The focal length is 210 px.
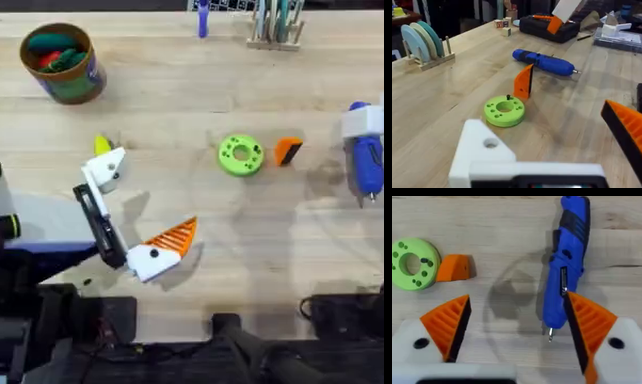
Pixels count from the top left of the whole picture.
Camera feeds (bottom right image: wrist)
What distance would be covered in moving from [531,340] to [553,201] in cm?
23.4

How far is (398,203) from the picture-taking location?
34.9cm

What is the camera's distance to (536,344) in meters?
0.361

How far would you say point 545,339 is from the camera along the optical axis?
1.179 feet

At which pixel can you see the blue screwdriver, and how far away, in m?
(566, 257), 0.306 m

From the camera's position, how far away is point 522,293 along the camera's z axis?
354 millimetres

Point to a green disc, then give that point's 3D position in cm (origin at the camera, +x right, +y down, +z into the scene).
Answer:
[412,263], at (-18.2, -4.6, 35.7)

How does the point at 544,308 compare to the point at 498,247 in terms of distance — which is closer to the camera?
the point at 544,308

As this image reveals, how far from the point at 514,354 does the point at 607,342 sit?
0.262 metres

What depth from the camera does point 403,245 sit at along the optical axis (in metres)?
0.346

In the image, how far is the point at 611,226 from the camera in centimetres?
33.8

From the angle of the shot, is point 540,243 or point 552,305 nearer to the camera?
point 552,305

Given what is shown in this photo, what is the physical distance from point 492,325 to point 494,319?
13mm

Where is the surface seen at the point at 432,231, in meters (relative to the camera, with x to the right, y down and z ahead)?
(-0.144, -0.100, 0.350)

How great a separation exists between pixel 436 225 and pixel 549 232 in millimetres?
191

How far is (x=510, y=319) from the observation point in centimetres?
35.9

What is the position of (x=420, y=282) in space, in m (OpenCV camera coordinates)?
(-0.164, -0.013, 0.349)

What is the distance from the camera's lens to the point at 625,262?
1.123ft
